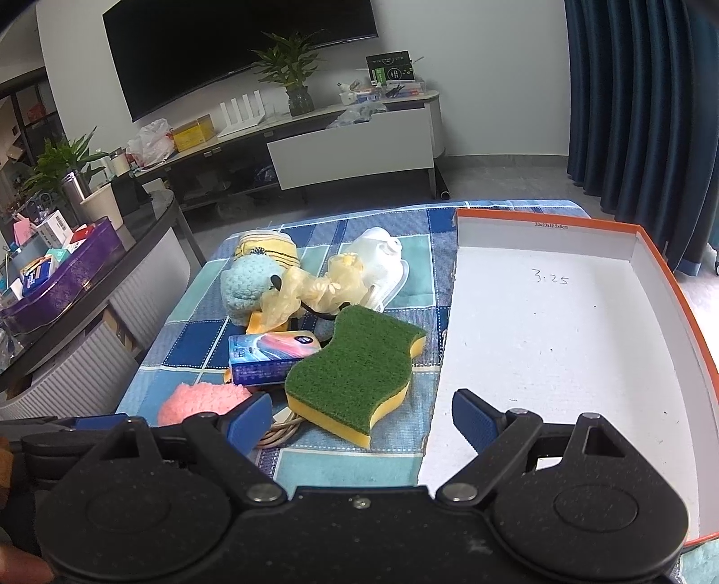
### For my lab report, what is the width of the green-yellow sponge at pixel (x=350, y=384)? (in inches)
About 2.7in

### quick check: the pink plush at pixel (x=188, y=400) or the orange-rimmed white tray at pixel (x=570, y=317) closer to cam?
The pink plush

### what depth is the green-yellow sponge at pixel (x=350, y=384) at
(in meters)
About 0.217m

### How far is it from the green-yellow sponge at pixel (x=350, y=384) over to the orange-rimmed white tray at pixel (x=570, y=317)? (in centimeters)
About 20.9cm

